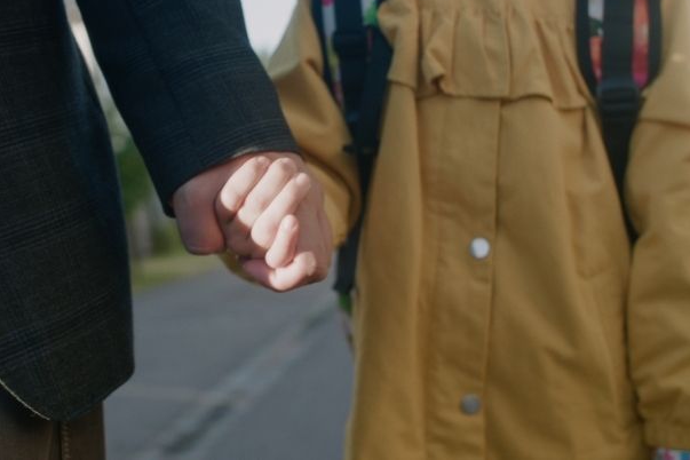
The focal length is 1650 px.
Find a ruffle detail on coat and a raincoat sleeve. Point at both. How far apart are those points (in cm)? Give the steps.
Ruffle detail on coat: pixel (484, 53), depth ≈ 132.9 cm
Raincoat sleeve: pixel (315, 115), depth ≈ 134.7 cm
Gap in the image plane ≈ 14.5 cm
Depth gap = 134.7 − 132.9 = 1.8 cm
Distance = √(gap in the image plane² + depth gap²) = √(14.5² + 1.8²) = 14.6 cm
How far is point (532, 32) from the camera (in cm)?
132.9
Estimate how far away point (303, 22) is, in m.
1.369
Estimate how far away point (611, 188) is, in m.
1.309
